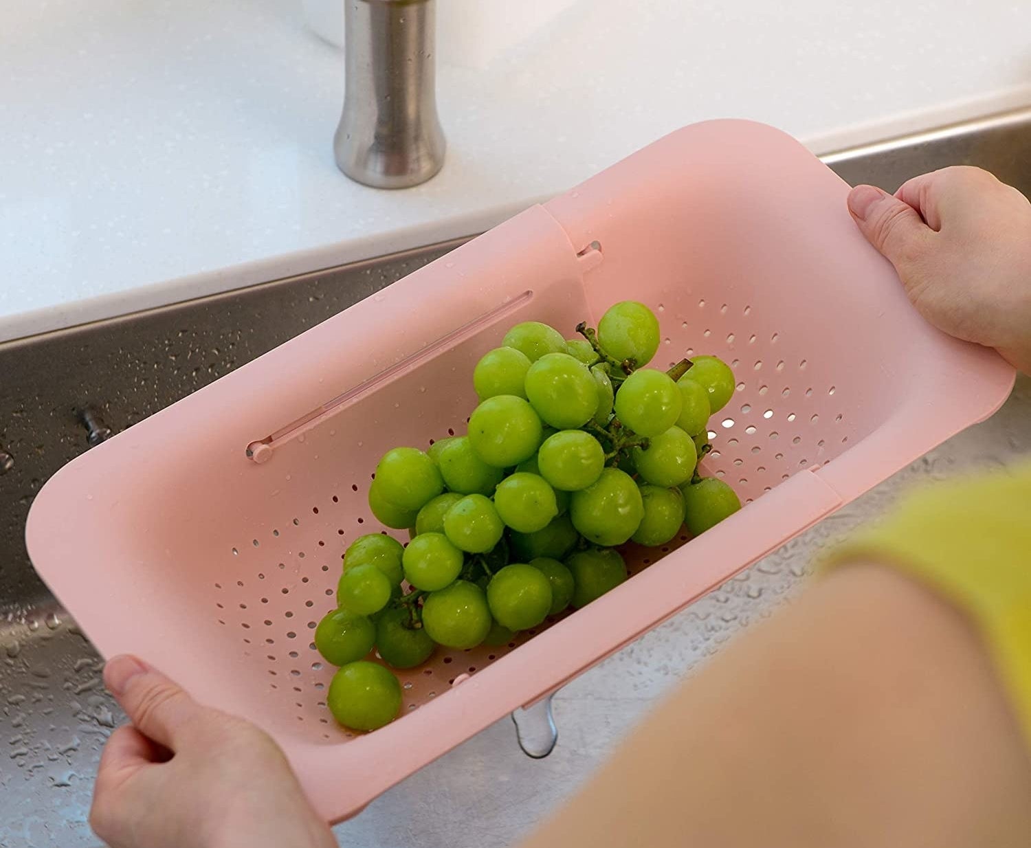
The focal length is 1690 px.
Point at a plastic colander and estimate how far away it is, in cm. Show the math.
Pixel: (402, 366)
Endpoints: (78, 618), (893, 272)
Size in pixels = √((893 − 78)² + (618 − 272)²) = 885 px
Actual size ≈ 34.0 cm
Depth = focal length × actual size / size in pixels = 1690 × 34.0 / 885 = 64.9 cm
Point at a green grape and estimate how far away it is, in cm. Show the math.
Pixel: (607, 508)
Endpoints: (585, 538), (632, 478)
Size in pixels = √((632 − 585)² + (538 − 478)²) = 76 px
Actual size ≈ 2.8 cm
Depth = focal length × actual size / size in pixels = 1690 × 2.8 / 76 = 62.3 cm
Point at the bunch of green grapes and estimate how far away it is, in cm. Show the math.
Pixel: (526, 501)
Endpoints: (328, 697), (715, 356)
Size in pixels = √((715 − 328)² + (697 − 356)²) = 516 px
Actual size ≈ 19.1 cm
Depth = focal length × actual size / size in pixels = 1690 × 19.1 / 516 = 62.6 cm
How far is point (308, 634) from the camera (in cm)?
64.8
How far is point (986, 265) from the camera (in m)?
0.64
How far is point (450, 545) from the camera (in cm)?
61.5
